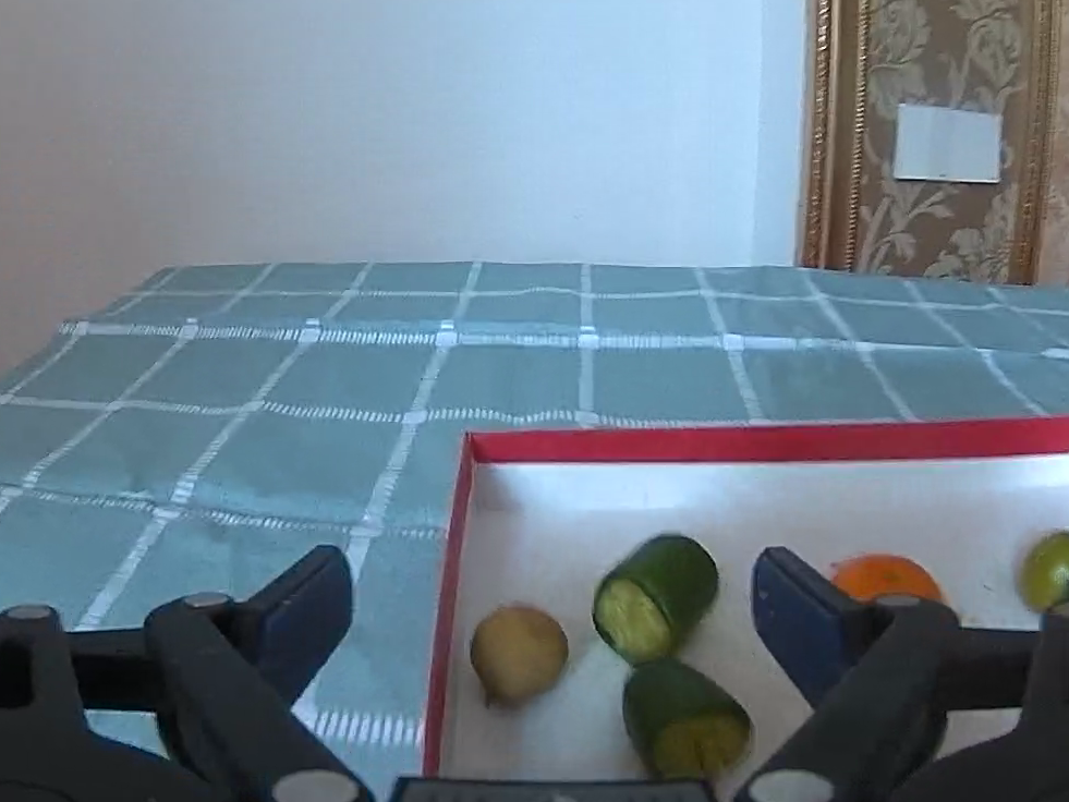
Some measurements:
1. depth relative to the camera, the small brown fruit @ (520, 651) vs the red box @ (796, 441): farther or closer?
closer
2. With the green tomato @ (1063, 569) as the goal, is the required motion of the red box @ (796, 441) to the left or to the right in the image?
right
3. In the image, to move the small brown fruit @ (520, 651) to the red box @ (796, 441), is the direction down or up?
up
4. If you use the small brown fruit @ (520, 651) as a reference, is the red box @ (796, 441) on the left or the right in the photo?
right
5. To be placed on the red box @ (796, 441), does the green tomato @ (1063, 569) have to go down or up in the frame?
up
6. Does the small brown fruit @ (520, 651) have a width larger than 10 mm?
Yes.
